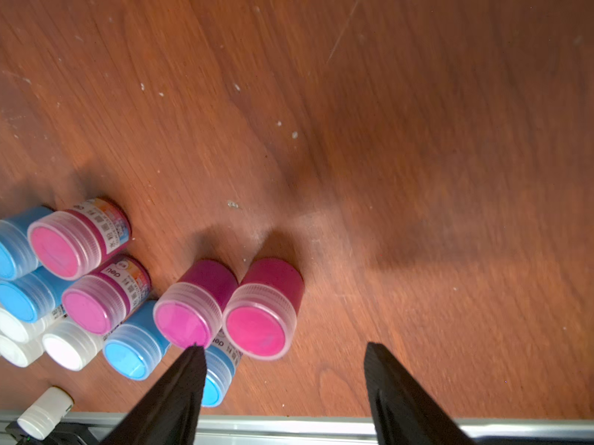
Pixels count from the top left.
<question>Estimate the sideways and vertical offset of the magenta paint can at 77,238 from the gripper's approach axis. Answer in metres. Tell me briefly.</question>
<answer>You'd move 0.106 metres left and 0.024 metres up.</answer>
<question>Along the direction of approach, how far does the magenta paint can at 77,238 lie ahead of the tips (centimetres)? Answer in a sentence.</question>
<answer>Depth-wise, along the approach, the magenta paint can at 77,238 lies in front of the fingers by 4.4 centimetres.</answer>
